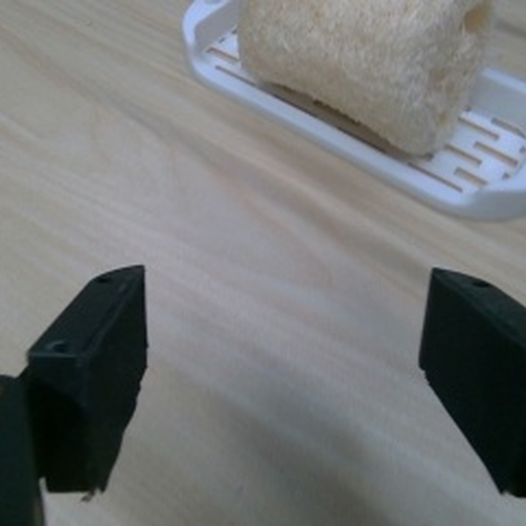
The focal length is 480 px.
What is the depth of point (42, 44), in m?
0.224
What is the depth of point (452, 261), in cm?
16.1
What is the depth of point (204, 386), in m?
0.139
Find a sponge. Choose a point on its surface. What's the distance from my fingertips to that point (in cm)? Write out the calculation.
Where the fingertips would meet: pixel (275, 290), depth ≈ 11.2 cm
Sponge: pixel (382, 58), depth ≈ 14.7 cm
Forward = object depth - fingertip depth = 14.7 - 11.2 = 3.5 cm
Right of the fingertips ≈ 3.6 cm
Down from the fingertips ≈ -7.0 cm
Straight-line distance = √(forward² + right² + down²) = √(3.5² + 3.6² + (-7.0)²) = 8.6 cm
